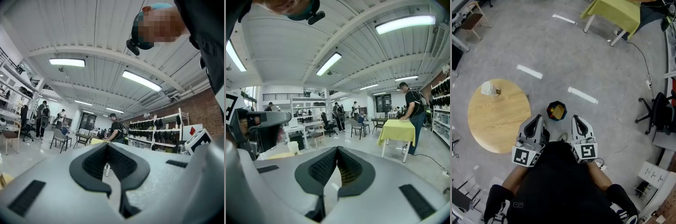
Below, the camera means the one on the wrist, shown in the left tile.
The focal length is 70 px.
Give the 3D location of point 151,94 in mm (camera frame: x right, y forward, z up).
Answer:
(1688, 2563, 743)

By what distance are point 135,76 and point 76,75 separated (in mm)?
2249

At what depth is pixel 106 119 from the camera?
481.8 cm

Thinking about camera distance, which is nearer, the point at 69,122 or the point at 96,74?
the point at 96,74

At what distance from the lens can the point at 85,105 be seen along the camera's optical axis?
14.327ft

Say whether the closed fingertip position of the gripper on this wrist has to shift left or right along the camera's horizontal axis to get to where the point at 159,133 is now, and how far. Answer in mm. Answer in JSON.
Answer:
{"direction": "right", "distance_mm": 1591}

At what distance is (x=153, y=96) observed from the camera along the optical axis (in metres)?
2.379

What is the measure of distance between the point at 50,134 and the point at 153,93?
5679 mm

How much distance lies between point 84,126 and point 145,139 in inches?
148.18

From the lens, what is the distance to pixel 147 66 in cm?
135.1

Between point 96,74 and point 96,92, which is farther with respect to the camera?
point 96,92

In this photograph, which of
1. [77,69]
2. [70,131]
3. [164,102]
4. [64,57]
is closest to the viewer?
[64,57]

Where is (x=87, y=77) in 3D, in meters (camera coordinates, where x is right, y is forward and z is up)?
(-0.972, 2.355, 1.362)

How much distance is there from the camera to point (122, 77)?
2.128 metres

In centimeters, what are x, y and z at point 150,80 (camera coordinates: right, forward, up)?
(129.5, 192.0, 104.0)

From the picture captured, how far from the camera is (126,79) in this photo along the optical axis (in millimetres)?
2175

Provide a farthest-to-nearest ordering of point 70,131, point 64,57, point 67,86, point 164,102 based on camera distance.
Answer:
1. point 70,131
2. point 67,86
3. point 164,102
4. point 64,57

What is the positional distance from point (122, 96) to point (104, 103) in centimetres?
166.1

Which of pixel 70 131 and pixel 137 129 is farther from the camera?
pixel 70 131

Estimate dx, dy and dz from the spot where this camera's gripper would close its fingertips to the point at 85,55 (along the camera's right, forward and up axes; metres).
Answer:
(-0.718, 1.291, 1.632)

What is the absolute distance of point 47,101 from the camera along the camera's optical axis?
3.693 meters

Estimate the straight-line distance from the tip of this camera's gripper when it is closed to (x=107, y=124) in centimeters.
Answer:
466.0

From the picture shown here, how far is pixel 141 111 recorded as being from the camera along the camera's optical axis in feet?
14.236

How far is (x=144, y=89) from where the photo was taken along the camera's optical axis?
96.71 inches

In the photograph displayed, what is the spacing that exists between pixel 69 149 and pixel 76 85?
2922 millimetres

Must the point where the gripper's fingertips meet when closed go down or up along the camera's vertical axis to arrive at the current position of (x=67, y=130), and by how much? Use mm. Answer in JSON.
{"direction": "down", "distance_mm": 772}

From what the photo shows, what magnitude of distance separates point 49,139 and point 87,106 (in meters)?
3.055
